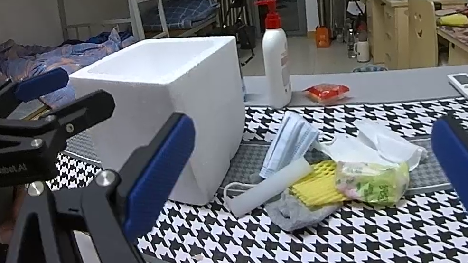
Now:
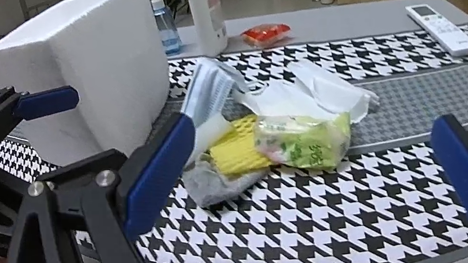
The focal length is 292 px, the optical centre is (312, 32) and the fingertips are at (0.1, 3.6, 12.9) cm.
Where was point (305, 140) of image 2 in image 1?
[377, 181]
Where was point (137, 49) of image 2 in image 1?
[226, 97]
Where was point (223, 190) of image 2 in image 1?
[309, 217]
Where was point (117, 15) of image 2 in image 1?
[217, 67]
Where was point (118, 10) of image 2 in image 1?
[218, 62]
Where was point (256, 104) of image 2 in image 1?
[329, 152]
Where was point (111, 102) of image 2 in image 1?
[209, 142]
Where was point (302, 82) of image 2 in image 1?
[366, 136]
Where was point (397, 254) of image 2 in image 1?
out of view
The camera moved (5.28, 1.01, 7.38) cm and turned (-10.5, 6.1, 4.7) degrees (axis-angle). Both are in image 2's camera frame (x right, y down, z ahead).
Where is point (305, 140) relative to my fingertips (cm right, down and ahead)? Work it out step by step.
Same point in image 1: (377, 181)
Lens distortion: too large to triangulate
Depth ~ 22.6 cm
Right of the camera ~ -0.6 cm
Down from the camera ~ 8.8 cm
Offset = (right, down, depth) - fingertips = (-0.6, 8.8, 22.6) - (0.1, 3.6, 12.9) = (-0.7, 5.2, 9.7) cm
Between the fingers? no
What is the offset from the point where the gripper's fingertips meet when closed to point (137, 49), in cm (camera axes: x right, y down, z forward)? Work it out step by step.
Same point in image 1: (226, 97)
Lens distortion: too large to triangulate
Depth ~ 29.0 cm
Right of the camera ~ -20.0 cm
Down from the camera ~ 1.9 cm
Offset = (right, down, depth) - fingertips = (-20.0, 1.9, 29.0) - (0.1, 3.6, 12.9) = (-20.1, -1.7, 16.1) cm
Between the fingers? no
